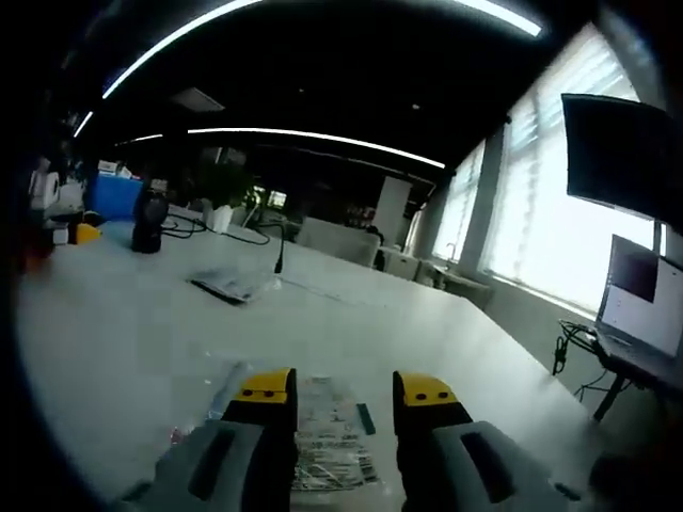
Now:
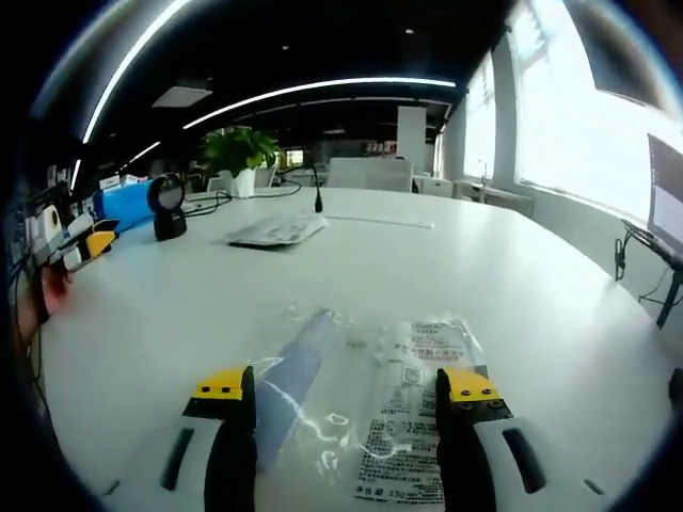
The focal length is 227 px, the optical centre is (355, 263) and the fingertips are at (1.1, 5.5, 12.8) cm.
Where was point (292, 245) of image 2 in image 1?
[244, 303]
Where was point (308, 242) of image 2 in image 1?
[259, 302]
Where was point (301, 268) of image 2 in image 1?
[246, 325]
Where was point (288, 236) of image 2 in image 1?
[243, 293]
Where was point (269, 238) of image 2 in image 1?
[226, 289]
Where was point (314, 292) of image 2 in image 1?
[250, 351]
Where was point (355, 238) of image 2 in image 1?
[300, 309]
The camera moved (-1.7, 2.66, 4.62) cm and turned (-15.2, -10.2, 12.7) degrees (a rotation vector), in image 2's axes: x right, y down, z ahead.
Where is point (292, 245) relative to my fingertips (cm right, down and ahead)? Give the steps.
Match in image 1: (244, 303)
Lens distortion: too large to triangulate
Estimated depth ≈ 31.8 cm
Right of the camera ≈ -9.0 cm
Down from the camera ≈ -2.5 cm
From the fingertips = (right, down, depth) - fingertips = (-9.0, -2.5, 31.8) - (1.1, 5.5, 12.8) = (-10.1, -8.0, 19.0) cm
Is that point where the fingertips would close? no
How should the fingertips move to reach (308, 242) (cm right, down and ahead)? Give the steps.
Match in image 1: (259, 302)
Lens distortion: too large to triangulate
Estimated depth ≈ 33.1 cm
Right of the camera = (x - centre x) × depth / focal length = (308 - 355) × 33.1 / 227 = -6.9 cm
Down from the camera = (y - centre y) × depth / focal length = (242 - 263) × 33.1 / 227 = -3.1 cm
From the fingertips = (right, down, depth) - fingertips = (-6.9, -3.1, 33.1) - (1.1, 5.5, 12.8) = (-8.0, -8.6, 20.3) cm
Is that point where the fingertips would close? no
